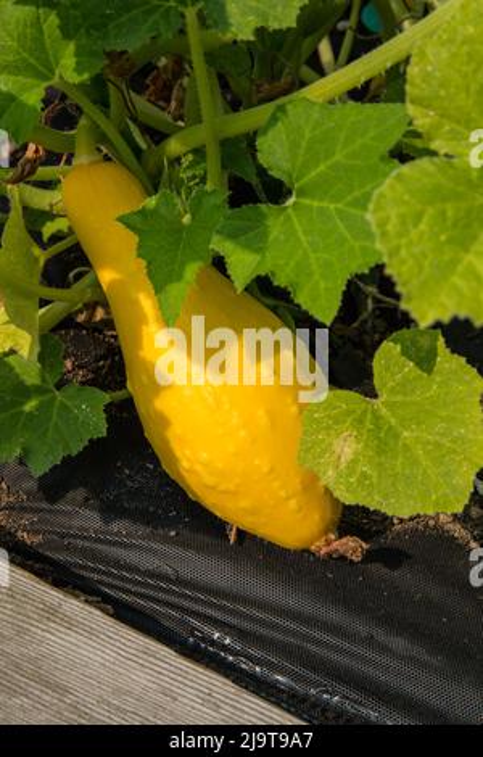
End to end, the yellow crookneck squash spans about 0.228 m.
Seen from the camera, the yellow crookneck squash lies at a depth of 0.887 m.
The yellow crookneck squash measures 0.085 m across.
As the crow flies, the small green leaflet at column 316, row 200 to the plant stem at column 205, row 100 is 0.089 m.
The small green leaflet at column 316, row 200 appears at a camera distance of 0.807 m.
